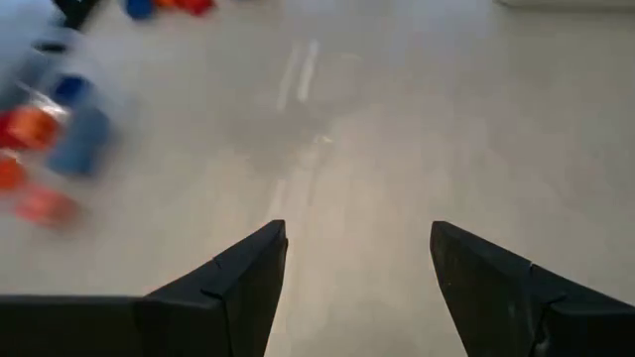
What's the camera depth reading for point 271,25? Give it in cm. Round it. Just the number. Answer: 42
What's the camera depth reading for point 400,79? Give it in cm. Round it. Just the number. Answer: 36
What's the camera depth reading for point 297,235? Give it in cm. Round it. Just the number. Answer: 29
What's the camera depth reading for point 315,197? Give it in cm. Round it. Just the number. Answer: 31
What's the camera depth reading for point 185,192? Give it in cm. Round it. Just the number. Answer: 32
What's the camera depth reading for point 43,137? Give it in cm. Round it. Just the number. Answer: 33
Can you measure point 315,197 to point 400,79? Give it in cm. Round it. Just the number. Answer: 17
